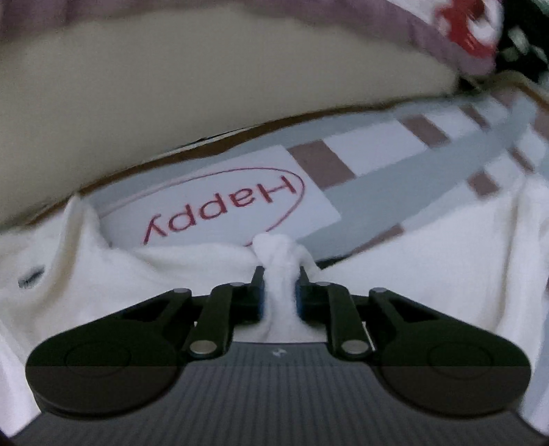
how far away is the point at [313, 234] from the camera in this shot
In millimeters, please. Somewhere near 212 millimeters.
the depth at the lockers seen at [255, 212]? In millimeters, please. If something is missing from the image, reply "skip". skip
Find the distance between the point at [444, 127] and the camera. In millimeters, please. Its depth is about 336 millimeters.
